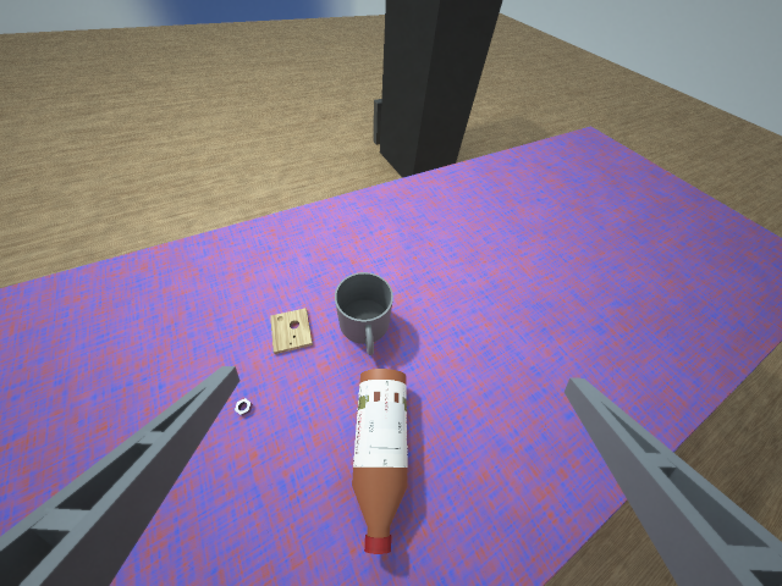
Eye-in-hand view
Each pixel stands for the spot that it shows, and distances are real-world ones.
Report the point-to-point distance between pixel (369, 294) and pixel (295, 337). 0.149 m
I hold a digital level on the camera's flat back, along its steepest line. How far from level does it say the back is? 33 deg
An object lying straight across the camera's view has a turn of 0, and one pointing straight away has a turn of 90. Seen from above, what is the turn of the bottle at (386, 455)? 89 deg
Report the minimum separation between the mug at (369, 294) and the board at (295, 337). 0.051 m
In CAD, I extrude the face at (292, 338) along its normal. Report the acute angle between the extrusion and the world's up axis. 0 deg
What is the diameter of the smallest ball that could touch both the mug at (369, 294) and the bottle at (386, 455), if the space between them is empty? 0.029 m
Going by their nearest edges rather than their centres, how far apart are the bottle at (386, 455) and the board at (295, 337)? 0.106 m
